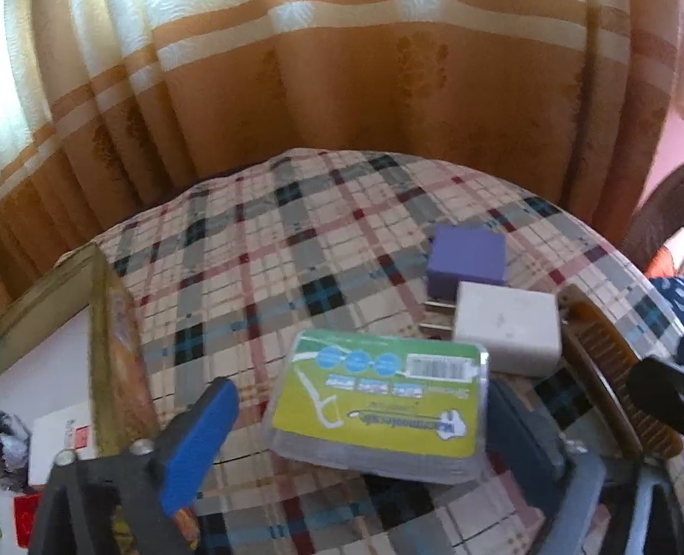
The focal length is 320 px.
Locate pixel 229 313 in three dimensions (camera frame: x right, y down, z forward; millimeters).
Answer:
(-66, 20, 174)

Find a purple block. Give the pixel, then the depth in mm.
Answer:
(466, 257), 149 mm

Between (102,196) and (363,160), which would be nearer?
(363,160)

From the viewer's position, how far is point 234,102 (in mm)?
358

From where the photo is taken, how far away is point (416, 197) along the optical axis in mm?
211

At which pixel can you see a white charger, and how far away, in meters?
(509, 328), 0.115 meters

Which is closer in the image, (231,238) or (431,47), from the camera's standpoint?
(231,238)

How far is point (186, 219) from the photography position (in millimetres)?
248

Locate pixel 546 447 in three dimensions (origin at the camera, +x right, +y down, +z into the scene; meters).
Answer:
(0.051, 0.043, 0.058)

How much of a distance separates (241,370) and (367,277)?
3.33 inches

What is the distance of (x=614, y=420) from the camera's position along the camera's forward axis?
3.14 inches

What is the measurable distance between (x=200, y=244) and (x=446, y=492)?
22.4 centimetres

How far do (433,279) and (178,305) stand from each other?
0.517 feet

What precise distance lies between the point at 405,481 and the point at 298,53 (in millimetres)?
373

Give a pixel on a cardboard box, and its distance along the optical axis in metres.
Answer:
(112,354), 0.117 metres

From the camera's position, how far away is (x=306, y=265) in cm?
18.9

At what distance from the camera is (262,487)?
0.105 metres

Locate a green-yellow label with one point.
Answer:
[381, 408]

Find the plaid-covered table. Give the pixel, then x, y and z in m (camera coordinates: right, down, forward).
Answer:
(317, 231), at (-0.016, -0.031, 0.208)

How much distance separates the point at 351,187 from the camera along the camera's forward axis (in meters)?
0.232

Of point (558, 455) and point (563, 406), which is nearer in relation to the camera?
point (558, 455)

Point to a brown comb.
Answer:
(609, 380)

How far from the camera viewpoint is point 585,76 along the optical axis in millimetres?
216
